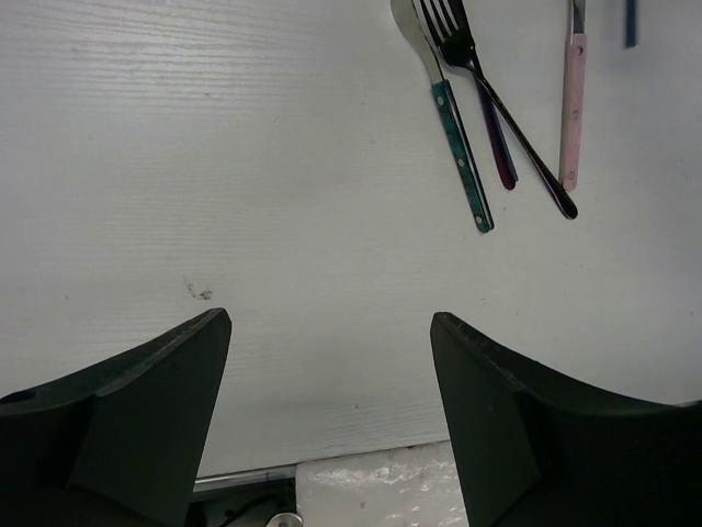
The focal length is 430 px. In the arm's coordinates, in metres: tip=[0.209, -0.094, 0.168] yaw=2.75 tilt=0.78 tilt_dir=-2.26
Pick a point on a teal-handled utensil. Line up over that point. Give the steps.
Teal-handled utensil: pixel (461, 142)
Spot straight below the gripper: (278, 262)
Gap right in the image ≈ 0.132 m
Gap up in the image ≈ 0.085 m
Image right, in the arm's axes = (cos(yaw), sin(yaw)) = (cos(2.75), sin(2.75)) = (-0.924, 0.382)
Image up, in the arm's axes = (-sin(yaw), cos(yaw)) = (-0.382, -0.924)
Move = gap right × image right + gap up × image up = 0.132 × (-0.924, 0.382) + 0.085 × (-0.382, -0.924) = (-0.154, -0.028) m
Target = tip + move = (0.209, -0.094) + (-0.154, -0.028) = (0.055, -0.122) m
Length of the move = √((-0.154)² + (-0.028)²) = 0.157 m
Lined up already (within 0.02 m)? 0.157 ≥ 0.02, so no
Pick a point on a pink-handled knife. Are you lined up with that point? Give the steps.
Pink-handled knife: pixel (570, 103)
Spot straight below the gripper: (278, 262)
Gap right in the image ≈ 0.225 m
Gap up in the image ≈ 0.118 m
Image right, in the arm's axes = (cos(yaw), sin(yaw)) = (cos(2.75), sin(2.75)) = (-0.924, 0.382)
Image up, in the arm's axes = (-sin(yaw), cos(yaw)) = (-0.382, -0.924)
Move = gap right × image right + gap up × image up = 0.225 × (-0.924, 0.382) + 0.118 × (-0.382, -0.924) = (-0.253, -0.023) m
Target = tip + move = (0.209, -0.094) + (-0.253, -0.023) = (-0.044, -0.117) m
Length of the move = √((-0.253)² + (-0.023)²) = 0.254 m
Lined up (within 0.02 m)? 0.254 ≥ 0.02, so no
